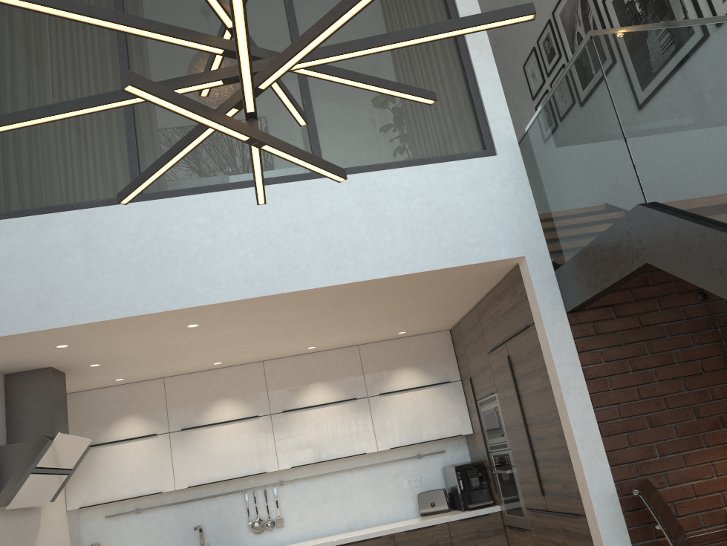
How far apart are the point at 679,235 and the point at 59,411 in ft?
13.2

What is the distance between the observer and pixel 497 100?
4.42 m

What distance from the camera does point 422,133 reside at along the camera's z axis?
4340 mm

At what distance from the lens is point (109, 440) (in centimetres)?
549

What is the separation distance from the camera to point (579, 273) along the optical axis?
3.76 m

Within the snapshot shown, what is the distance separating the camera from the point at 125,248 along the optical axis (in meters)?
3.86

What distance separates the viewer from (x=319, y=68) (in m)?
1.46

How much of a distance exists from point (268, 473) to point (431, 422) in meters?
1.50

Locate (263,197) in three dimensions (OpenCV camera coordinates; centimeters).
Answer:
(-25, -19, 167)

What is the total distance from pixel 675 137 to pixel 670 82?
0.77ft

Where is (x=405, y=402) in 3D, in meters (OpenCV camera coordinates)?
(0.37, 1.14, 5.83)

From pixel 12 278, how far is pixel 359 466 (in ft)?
11.2

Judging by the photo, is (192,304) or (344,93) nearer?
(192,304)

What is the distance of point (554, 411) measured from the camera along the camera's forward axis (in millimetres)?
4010

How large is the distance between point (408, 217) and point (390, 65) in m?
1.14

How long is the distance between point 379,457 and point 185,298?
290 cm

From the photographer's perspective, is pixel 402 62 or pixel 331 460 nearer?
pixel 402 62

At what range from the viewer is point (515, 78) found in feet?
23.3

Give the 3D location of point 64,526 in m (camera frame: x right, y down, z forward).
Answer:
(-2.37, 2.01, 5.22)

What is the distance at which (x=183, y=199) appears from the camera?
3.99 metres

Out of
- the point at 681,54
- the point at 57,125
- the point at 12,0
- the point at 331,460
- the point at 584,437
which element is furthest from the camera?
the point at 331,460

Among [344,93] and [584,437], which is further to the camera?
[344,93]

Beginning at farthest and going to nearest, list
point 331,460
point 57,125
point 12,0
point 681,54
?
point 331,460
point 57,125
point 681,54
point 12,0
